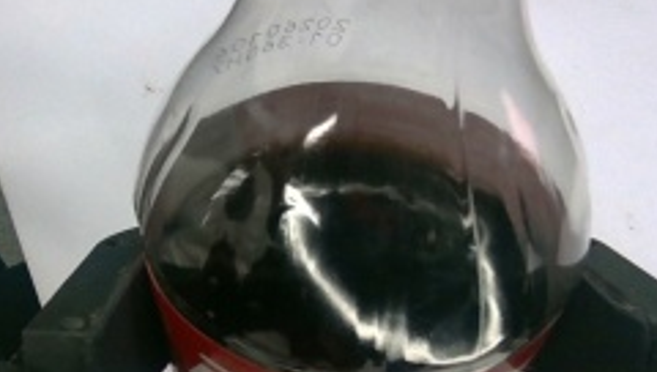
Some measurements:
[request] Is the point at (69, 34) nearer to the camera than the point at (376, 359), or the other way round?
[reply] The point at (376, 359)
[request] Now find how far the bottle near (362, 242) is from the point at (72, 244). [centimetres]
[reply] About 20.0 centimeters
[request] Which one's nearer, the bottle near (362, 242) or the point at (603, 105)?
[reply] The bottle near (362, 242)
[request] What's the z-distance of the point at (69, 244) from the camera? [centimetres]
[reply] About 23.6 centimeters
